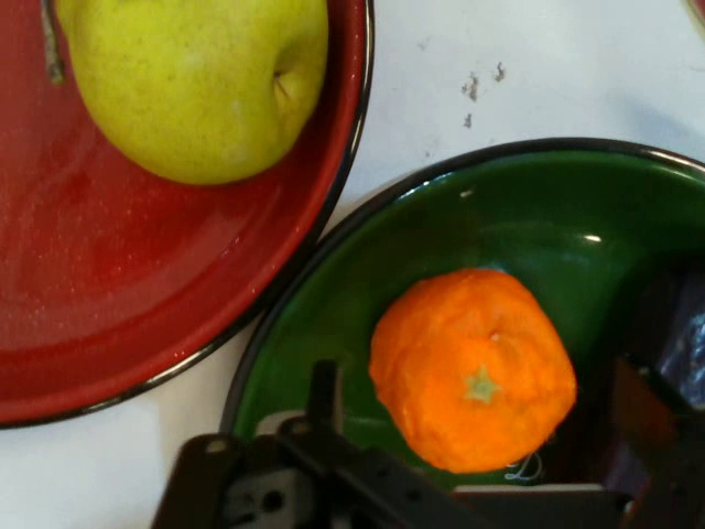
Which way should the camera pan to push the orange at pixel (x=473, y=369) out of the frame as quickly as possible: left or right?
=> Left
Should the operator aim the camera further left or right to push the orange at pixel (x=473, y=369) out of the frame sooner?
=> Left
